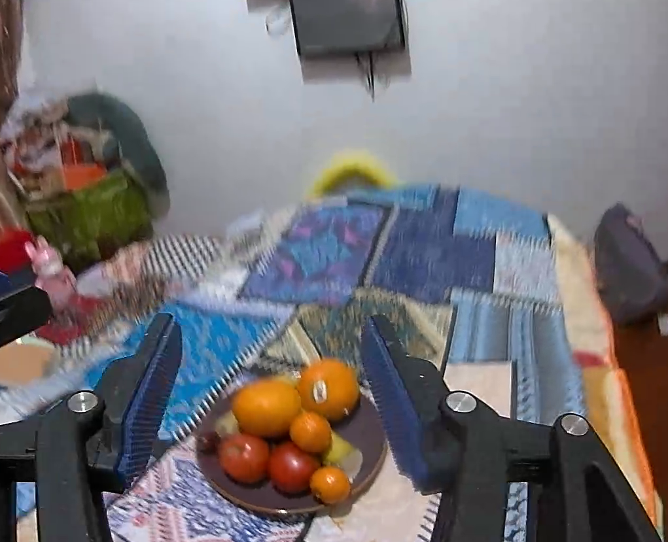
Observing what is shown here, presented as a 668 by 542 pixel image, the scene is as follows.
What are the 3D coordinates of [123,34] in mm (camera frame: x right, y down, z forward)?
(-924, -1061, 1413)

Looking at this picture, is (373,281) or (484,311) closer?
(484,311)

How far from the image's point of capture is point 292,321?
604 mm

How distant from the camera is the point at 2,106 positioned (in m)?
1.391

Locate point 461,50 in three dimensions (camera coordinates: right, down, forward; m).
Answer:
(0.495, -0.774, 1.265)

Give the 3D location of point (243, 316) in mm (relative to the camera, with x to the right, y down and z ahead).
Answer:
(-142, 74, 628)

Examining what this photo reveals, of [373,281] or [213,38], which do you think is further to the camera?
[213,38]

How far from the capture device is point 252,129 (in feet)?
5.104

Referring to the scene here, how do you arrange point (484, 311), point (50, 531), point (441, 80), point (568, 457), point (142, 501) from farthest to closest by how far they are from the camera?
point (441, 80)
point (484, 311)
point (142, 501)
point (568, 457)
point (50, 531)

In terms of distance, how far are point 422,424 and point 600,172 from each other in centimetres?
173.8

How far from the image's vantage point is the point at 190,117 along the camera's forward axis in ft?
5.152

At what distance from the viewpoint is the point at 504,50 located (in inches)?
48.47

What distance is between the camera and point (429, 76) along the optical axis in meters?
1.336

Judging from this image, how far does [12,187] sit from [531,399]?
6.467 ft

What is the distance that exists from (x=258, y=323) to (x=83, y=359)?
30.6cm

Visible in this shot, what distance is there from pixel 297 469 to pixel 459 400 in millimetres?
290

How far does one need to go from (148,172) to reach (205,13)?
0.746 m

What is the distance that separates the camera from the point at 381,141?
4.904ft

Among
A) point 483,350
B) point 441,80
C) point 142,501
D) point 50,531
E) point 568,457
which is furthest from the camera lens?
point 441,80

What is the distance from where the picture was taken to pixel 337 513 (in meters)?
0.328

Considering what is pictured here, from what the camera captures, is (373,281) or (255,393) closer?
(255,393)

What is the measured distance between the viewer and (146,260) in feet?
3.635

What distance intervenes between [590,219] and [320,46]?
4.286ft
